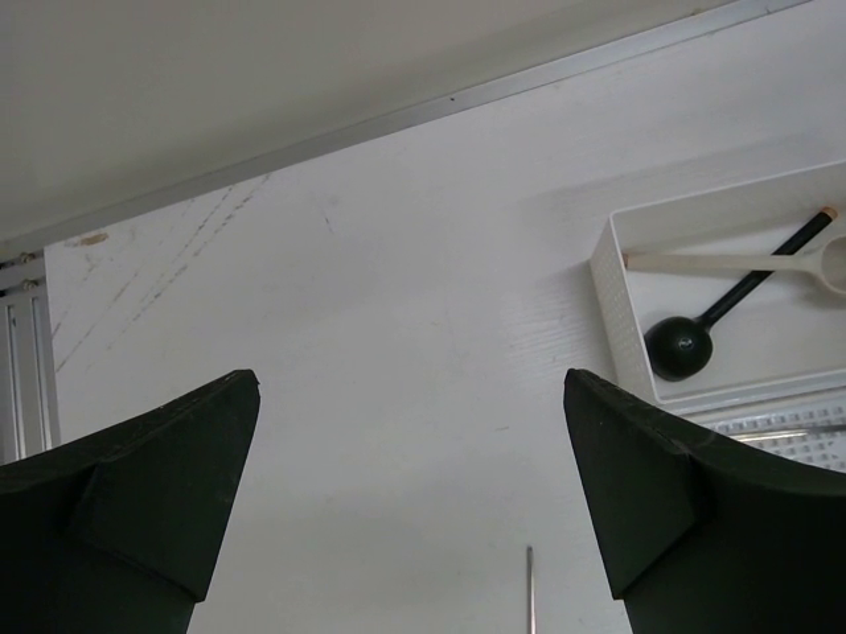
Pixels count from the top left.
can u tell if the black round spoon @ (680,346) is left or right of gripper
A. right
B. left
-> A
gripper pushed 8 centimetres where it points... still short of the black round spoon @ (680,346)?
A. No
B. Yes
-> B
